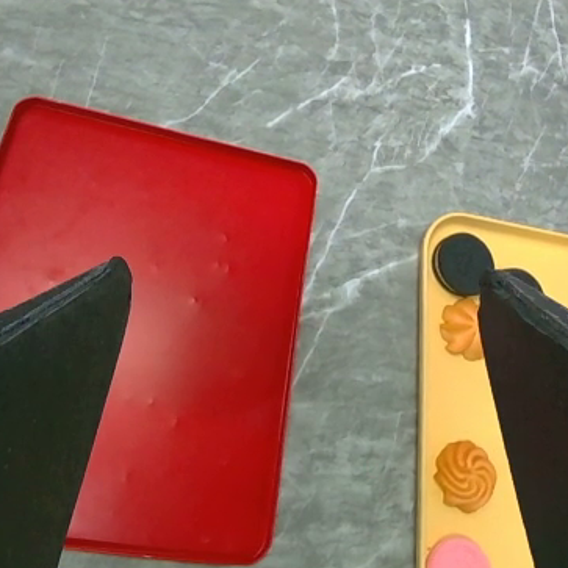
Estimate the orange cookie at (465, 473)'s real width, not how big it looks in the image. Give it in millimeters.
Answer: Best guess: 37mm.
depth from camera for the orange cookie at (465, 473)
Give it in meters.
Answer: 0.385m from the camera.
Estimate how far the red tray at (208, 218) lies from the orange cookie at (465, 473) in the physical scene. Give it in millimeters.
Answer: That's roughly 231mm.
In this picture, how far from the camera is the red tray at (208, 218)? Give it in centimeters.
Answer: Close to 40.1cm.
